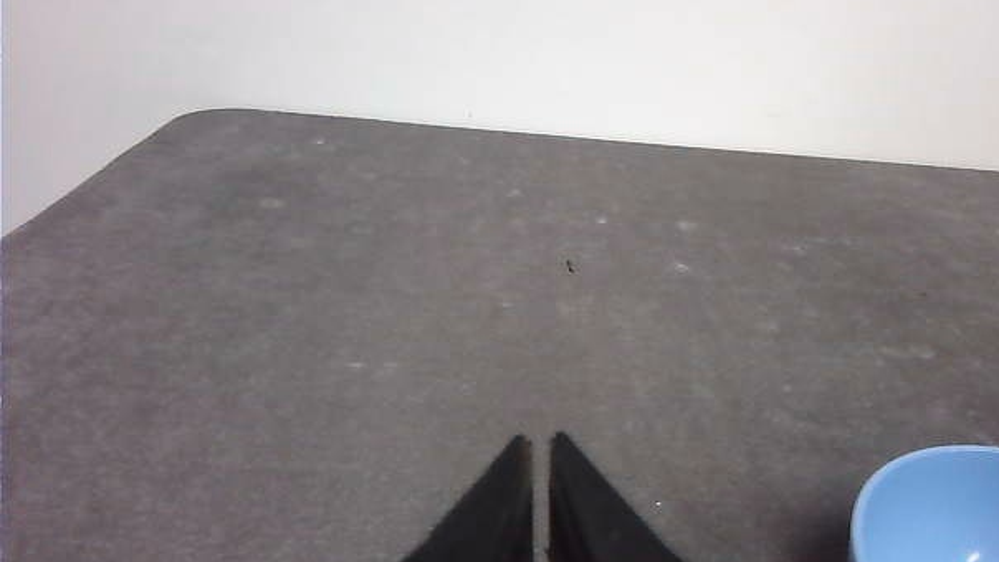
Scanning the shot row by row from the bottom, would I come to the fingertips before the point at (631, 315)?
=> yes
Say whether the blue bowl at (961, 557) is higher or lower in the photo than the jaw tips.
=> lower
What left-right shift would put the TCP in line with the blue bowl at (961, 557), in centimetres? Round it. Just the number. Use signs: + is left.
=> -15
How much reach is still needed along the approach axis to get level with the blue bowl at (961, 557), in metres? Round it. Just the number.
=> 0.11
